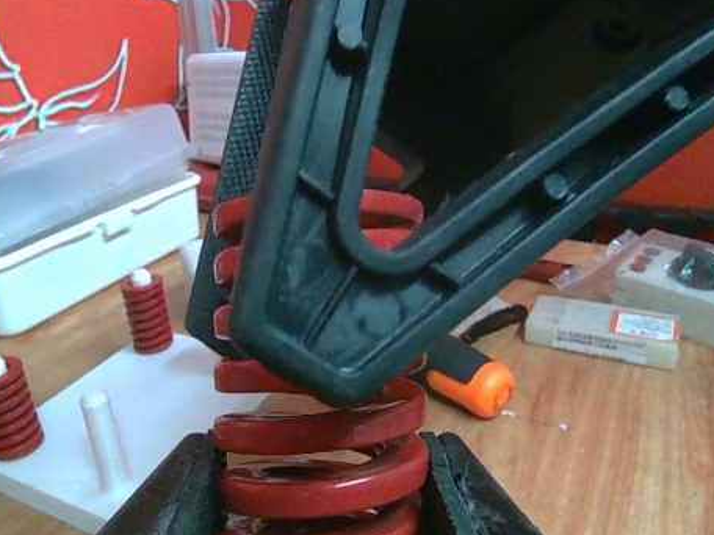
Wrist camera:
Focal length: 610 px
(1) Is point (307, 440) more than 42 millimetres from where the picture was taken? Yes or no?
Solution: yes
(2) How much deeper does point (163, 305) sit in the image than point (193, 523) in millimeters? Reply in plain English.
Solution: The gap is 359 millimetres.
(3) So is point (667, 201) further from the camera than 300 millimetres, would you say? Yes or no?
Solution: yes
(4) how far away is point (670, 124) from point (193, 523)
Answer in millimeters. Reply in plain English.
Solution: That's roughly 69 millimetres.
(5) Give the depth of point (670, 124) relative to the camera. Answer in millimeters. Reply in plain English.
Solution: 68 millimetres or so.
